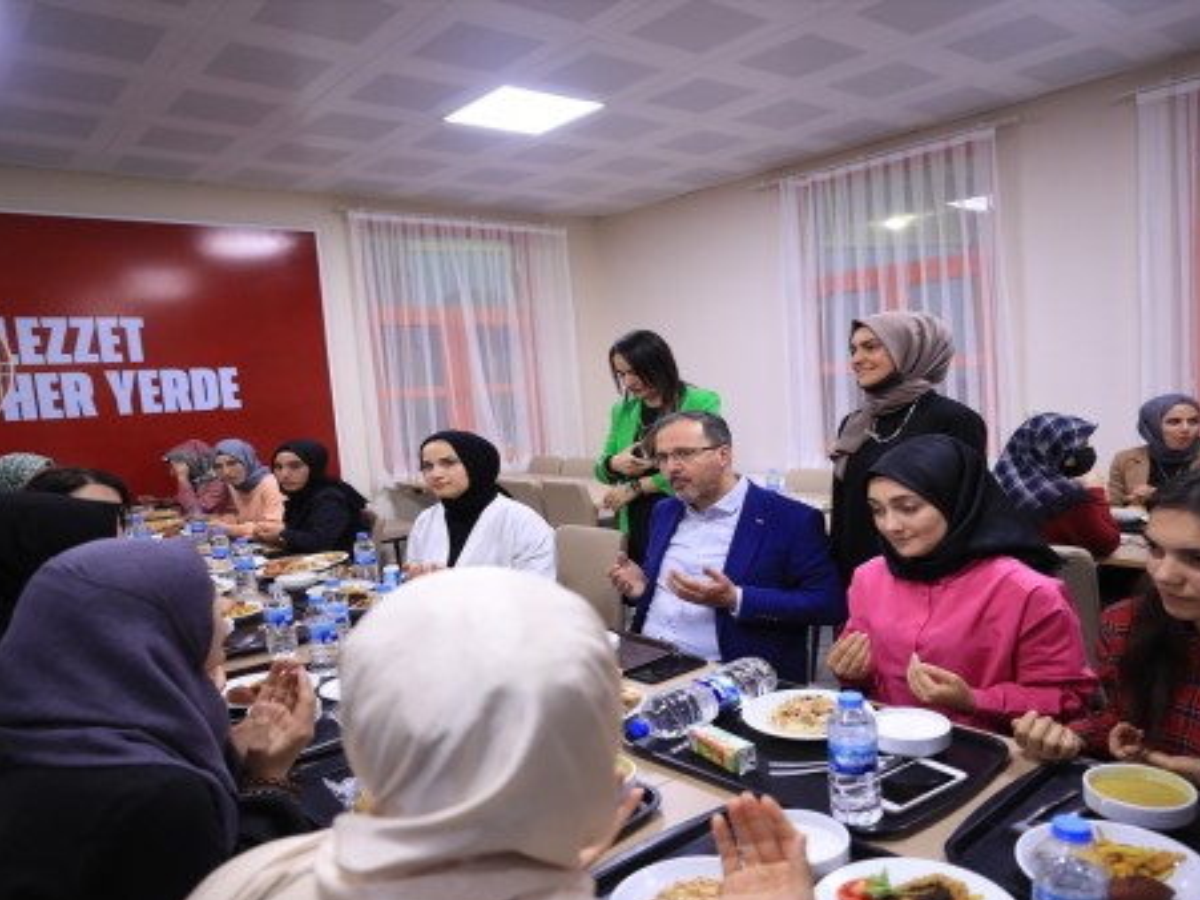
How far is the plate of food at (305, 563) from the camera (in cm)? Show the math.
Opposite edges: (262, 567), (349, 558)
True size: about 37.5 cm
Size in the image = sqrt((349 - 262)^2 + (567 - 558)^2) = 87 px
Focal length: about 850 px
Distance from the camera = focal length * true size / size in the image = 850 * 37.5 / 87 = 366.4 cm
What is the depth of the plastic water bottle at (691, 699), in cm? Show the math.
Opposite edges: (625, 734), (774, 670)
True size: about 32.2 cm
Size in the image = sqrt((774 - 625)^2 + (734 - 670)^2) = 162 px
Distance from the camera = focal length * true size / size in the image = 850 * 32.2 / 162 = 169.0 cm
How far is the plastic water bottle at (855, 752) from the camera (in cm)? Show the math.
Opposite edges: (849, 690), (857, 829)
True size: about 20.9 cm
Size in the image = sqrt((857 - 849)^2 + (829 - 690)^2) = 139 px
Distance from the camera = focal length * true size / size in the image = 850 * 20.9 / 139 = 127.8 cm
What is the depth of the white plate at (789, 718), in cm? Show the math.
Opposite edges: (739, 714), (832, 714)
True size: about 18.4 cm
Size in the image = 832 - 739 = 93 px
Distance from the camera = focal length * true size / size in the image = 850 * 18.4 / 93 = 168.2 cm
